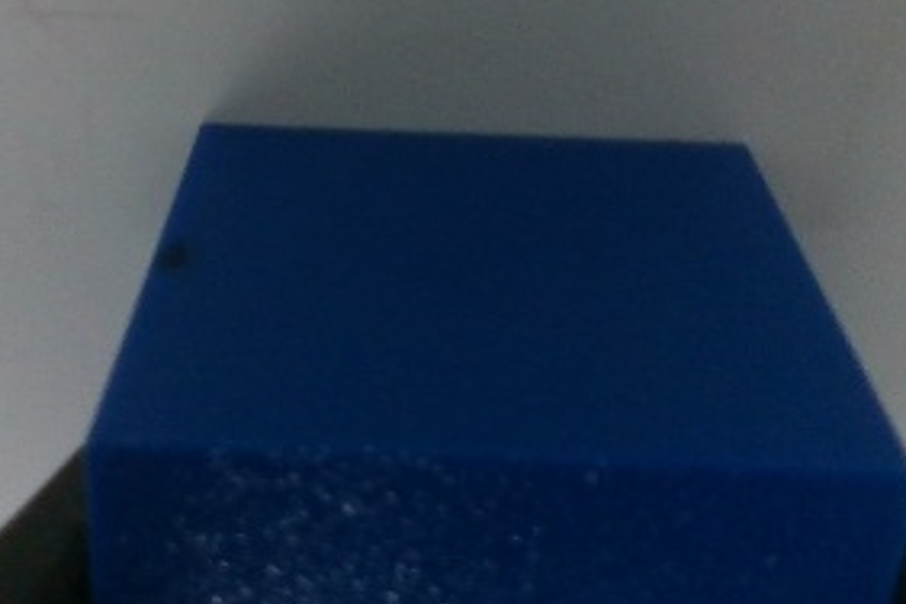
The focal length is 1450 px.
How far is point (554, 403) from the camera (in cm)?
9.5
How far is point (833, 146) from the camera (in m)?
0.14
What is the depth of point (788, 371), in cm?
10.1
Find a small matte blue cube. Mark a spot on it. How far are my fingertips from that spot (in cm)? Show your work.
Where the fingertips would meet: pixel (454, 569), depth ~ 11.9 cm
Small matte blue cube: pixel (502, 477), depth ~ 9.0 cm
Forward = object depth - fingertip depth = 9.0 - 11.9 = -2.9 cm
Right of the fingertips ~ 0.1 cm
Down from the fingertips ~ -1.3 cm
Straight-line distance = sqrt(forward**2 + right**2 + down**2) = sqrt((-2.9)**2 + 0.1**2 + (-1.3)**2) = 3.2 cm
